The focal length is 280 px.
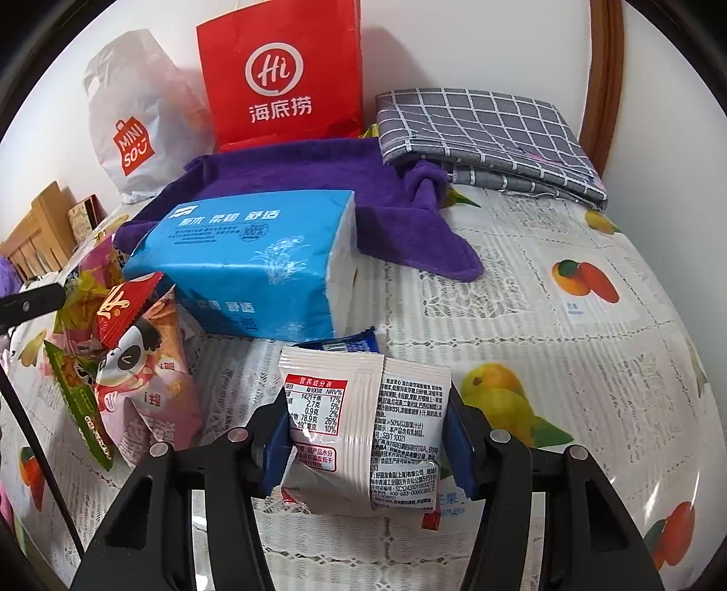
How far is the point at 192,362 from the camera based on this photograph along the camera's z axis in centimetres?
15.0

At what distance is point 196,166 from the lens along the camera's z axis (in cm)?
31.4

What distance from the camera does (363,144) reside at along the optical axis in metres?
0.322

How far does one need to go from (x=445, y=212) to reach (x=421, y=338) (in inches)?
5.83

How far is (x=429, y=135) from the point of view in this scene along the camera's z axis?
0.895 ft

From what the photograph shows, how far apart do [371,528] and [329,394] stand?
0.066 metres

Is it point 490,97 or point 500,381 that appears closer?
point 500,381

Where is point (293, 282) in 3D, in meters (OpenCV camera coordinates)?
(-0.035, -0.012, 0.125)

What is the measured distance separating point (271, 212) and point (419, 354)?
117 mm

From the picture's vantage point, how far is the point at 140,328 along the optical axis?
4.15 inches

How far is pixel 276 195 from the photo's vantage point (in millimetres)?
165

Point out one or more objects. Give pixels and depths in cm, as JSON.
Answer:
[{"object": "panda packet", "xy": [141, 387], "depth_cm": 9.1}, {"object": "white snack packet", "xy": [364, 423], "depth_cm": 8.5}, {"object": "folded grey checked cloth", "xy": [482, 132], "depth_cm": 30.5}, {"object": "small blue packet", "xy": [355, 343], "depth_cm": 15.4}]

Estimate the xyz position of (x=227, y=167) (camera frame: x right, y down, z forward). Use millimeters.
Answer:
(-212, -212, 341)

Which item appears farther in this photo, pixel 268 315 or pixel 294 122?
pixel 294 122

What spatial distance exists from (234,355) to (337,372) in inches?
3.62

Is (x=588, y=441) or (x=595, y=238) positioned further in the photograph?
(x=595, y=238)

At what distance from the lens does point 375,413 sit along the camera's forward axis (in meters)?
0.087

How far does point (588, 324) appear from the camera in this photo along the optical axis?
0.530 ft
